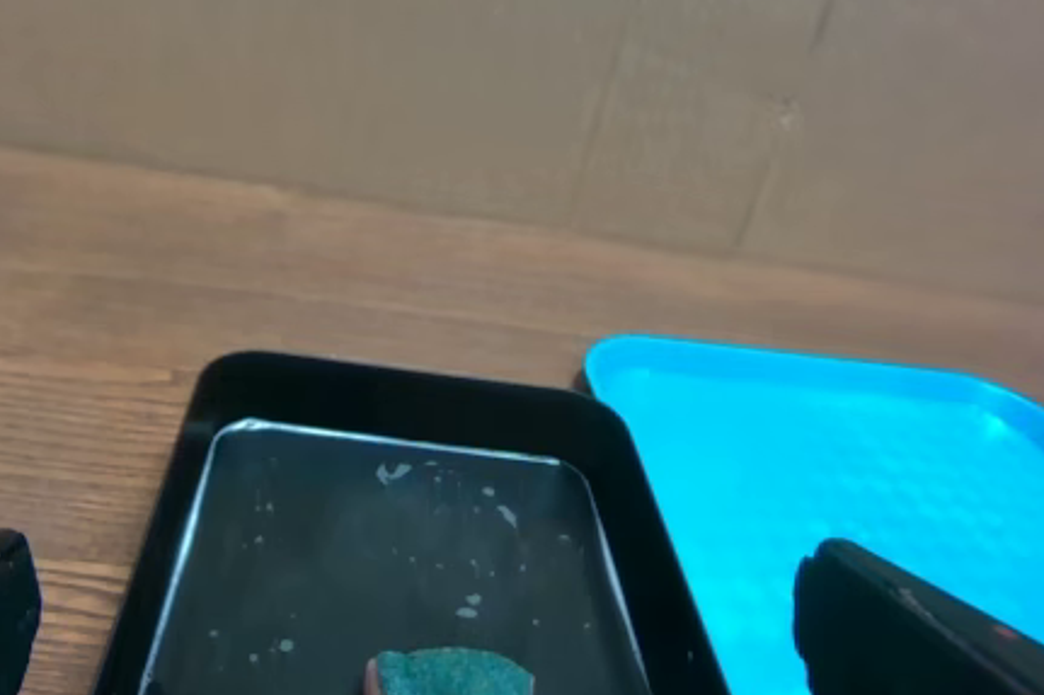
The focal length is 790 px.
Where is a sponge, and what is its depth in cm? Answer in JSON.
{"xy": [451, 691], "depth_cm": 23.5}
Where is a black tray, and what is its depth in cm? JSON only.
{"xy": [345, 546], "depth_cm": 31.2}
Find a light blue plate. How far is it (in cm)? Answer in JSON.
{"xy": [800, 449], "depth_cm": 42.3}
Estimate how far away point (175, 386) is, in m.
0.383
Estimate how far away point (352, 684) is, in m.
0.262
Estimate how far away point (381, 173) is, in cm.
60.4
